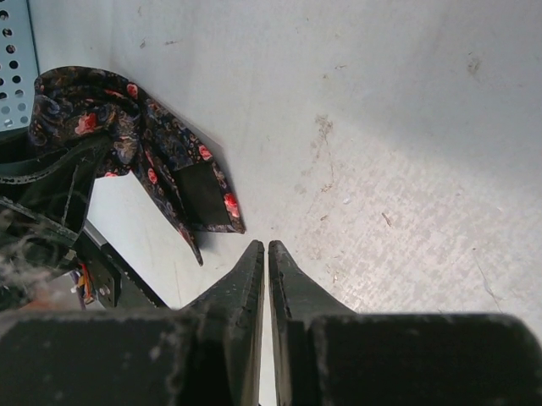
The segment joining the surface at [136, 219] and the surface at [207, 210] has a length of 12.1 centimeters.
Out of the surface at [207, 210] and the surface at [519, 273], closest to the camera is the surface at [519, 273].
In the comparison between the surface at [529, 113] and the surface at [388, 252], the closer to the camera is the surface at [529, 113].
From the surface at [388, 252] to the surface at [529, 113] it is 8.8 centimeters.
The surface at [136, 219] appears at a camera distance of 35.5 centimeters.
